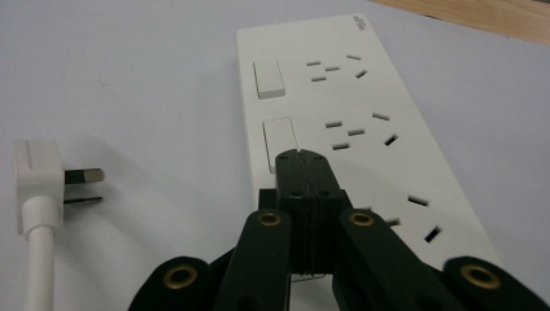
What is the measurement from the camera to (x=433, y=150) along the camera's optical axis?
12.4 cm

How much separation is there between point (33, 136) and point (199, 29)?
0.442 feet

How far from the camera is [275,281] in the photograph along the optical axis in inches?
2.03

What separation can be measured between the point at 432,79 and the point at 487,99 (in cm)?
3.3

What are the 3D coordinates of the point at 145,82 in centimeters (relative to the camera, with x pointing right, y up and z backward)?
(-8.8, 5.0, -19.3)

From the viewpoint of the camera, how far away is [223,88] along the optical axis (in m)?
0.185

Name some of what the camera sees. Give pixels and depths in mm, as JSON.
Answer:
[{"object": "white power strip", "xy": [362, 130], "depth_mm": 132}, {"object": "white plug", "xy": [39, 175], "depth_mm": 116}]

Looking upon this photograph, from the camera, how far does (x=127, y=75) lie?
0.647 ft

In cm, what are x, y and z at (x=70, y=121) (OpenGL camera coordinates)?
(-13.0, 2.2, -17.8)

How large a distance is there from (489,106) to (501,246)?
85mm

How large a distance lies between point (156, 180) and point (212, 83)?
7.5 centimetres

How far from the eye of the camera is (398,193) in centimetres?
11.4

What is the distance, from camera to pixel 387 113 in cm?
13.6

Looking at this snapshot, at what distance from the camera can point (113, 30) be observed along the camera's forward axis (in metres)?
0.227

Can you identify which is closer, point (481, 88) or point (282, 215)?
point (282, 215)

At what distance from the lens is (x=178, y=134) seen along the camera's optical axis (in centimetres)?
16.8

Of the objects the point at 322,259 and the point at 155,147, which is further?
the point at 155,147

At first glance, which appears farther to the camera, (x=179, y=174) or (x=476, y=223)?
(x=179, y=174)
